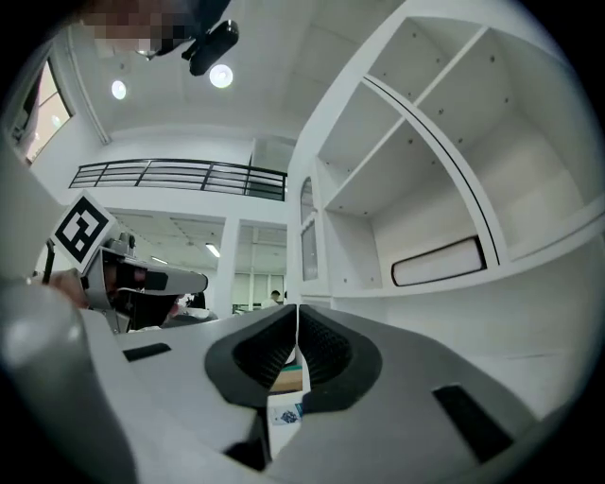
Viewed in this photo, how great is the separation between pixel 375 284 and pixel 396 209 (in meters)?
0.302

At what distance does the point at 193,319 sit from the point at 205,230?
2.757 meters

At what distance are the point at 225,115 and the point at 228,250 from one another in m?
3.642

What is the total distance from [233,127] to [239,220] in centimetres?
285.3

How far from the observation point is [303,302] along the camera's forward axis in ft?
2.238

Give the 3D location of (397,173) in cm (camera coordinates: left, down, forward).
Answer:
(-28.9, -18.7, 36.0)

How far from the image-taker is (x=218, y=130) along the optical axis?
9.896 feet

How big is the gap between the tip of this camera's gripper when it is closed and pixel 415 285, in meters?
0.215

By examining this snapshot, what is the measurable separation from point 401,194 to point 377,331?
0.541m

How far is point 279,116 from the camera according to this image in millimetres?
3267

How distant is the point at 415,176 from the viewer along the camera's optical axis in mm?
357

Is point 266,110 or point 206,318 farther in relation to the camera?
point 266,110

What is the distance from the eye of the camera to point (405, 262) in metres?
0.227

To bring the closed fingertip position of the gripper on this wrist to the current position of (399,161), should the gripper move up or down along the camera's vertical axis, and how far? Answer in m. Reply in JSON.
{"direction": "up", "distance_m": 0.256}

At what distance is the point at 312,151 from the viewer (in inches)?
60.74

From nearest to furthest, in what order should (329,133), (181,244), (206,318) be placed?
1. (329,133)
2. (206,318)
3. (181,244)

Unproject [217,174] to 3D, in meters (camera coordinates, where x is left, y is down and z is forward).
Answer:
(1.732, -1.273, 2.584)

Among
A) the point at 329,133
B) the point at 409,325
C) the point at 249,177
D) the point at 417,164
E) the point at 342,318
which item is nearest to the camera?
the point at 342,318

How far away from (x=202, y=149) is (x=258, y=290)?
526.3 centimetres

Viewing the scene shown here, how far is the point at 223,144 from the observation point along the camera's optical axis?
3138 mm

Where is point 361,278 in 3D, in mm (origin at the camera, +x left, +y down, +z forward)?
(-222, 158, 490)

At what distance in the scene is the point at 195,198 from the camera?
206.7cm

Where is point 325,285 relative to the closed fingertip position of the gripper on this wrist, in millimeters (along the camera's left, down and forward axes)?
(-89, 113, 353)

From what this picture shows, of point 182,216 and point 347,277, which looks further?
point 182,216

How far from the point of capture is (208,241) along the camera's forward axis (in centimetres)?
353.8

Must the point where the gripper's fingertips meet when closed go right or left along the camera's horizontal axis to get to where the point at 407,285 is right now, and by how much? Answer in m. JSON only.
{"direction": "right", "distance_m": 0.198}
